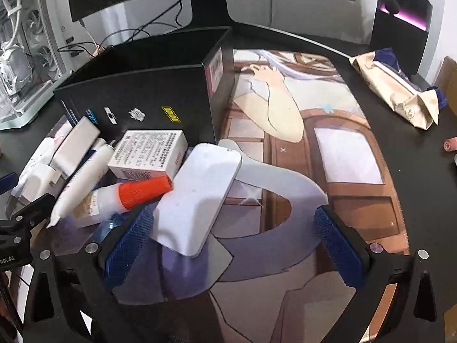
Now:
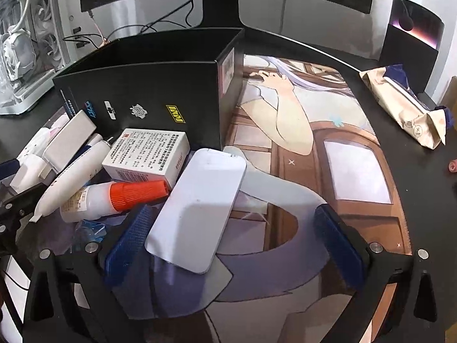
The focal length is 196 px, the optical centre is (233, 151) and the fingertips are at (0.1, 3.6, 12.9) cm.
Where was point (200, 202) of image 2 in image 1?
[199, 193]
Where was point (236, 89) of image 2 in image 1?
[229, 85]
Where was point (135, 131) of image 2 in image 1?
[136, 133]
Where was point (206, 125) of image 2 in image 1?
[200, 122]
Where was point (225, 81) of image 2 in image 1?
[215, 80]
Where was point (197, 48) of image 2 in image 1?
[187, 50]
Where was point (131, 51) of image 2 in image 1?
[125, 57]
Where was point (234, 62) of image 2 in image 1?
[223, 60]
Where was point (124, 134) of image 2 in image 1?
[126, 136]
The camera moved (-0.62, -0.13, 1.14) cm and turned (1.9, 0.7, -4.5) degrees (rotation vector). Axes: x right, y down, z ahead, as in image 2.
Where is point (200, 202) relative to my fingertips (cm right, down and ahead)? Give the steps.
Same point in image 1: (199, 193)
Lens distortion: small
Without the rotation = (199, 193) rotated by (-1.9, -0.7, 4.5) degrees = (193, 197)
Parallax in x = 193 − 200 = -7 px, too small to triangulate
Depth ≈ 11.4 cm
Right of the camera = (x − centre x) × depth / focal length = (200 − 233) × 11.4 / 196 = -1.9 cm
Down from the camera = (y − centre y) × depth / focal length = (202 − 151) × 11.4 / 196 = 3.0 cm
From the fingertips = (right, down, depth) − fingertips = (-1.9, 3.0, 11.4) − (0.1, 3.6, 12.9) = (-2.0, -0.6, -1.5) cm
Would the fingertips close on that exact spot? maybe
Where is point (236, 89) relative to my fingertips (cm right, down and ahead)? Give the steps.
Same point in image 1: (229, 85)
Lens distortion: small
Without the rotation = (229, 85) rotated by (-1.9, -0.7, 4.5) degrees = (232, 92)
Parallax in x = 232 − 236 = -4 px, too small to triangulate
Depth ≈ 18.9 cm
Right of the camera ≈ 0.3 cm
Down from the camera ≈ -6.2 cm
From the fingertips = (right, down, depth) − fingertips = (0.3, -6.2, 18.9) − (0.1, 3.6, 12.9) = (0.2, -9.8, 6.0) cm
Would the fingertips close on that exact spot? no
